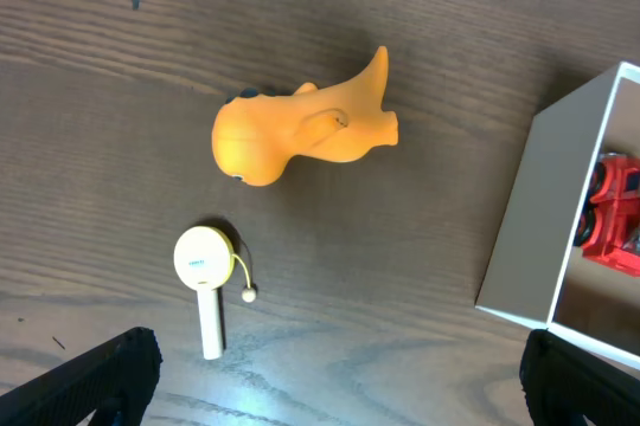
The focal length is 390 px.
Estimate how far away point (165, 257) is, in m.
0.312
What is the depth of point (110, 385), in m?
0.079
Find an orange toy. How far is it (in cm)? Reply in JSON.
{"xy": [327, 123], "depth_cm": 25.9}
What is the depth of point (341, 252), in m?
0.325
